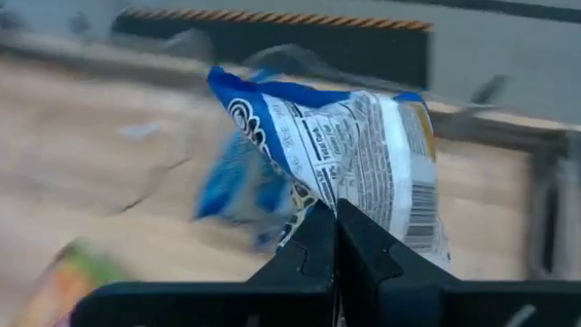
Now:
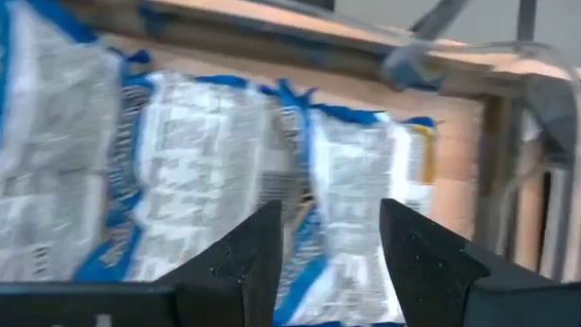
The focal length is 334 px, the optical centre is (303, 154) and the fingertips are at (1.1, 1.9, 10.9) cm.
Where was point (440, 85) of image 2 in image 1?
[490, 139]
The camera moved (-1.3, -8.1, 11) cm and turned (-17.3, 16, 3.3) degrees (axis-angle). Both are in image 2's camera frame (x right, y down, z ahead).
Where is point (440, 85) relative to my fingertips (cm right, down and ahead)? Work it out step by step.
Same point in image 1: (490, 139)
Lens distortion: small
Without the rotation = (490, 139) rotated by (17.3, -16, -3.3) degrees = (385, 32)
Shift in x = 385 − 440 = -55 px
Pixels from centre = 385 − 303 = 82 px
Depth = (focal length × move right − pixels from centre × move ahead) ÷ shift = (334 × (-1.3) − 82 × 11) ÷ (-55) = (-434.2 − 902) ÷ (-55) = -1336.2 ÷ (-55) = 24.3 cm
Right of the camera = (x − centre x) × depth ÷ focal length = (440 − 303) × 24.3 ÷ 334 = 10.0 cm
Down from the camera = (y − centre y) × depth ÷ focal length = (85 − 154) × 24.3 ÷ 334 = -5.0 cm
From the fingertips = (right, down, depth) − fingertips = (10.0, -5.0, 24.3) − (1.1, 1.9, 10.9) = (8.9, -6.9, 13.4) cm
Is that point where the fingertips would close? no
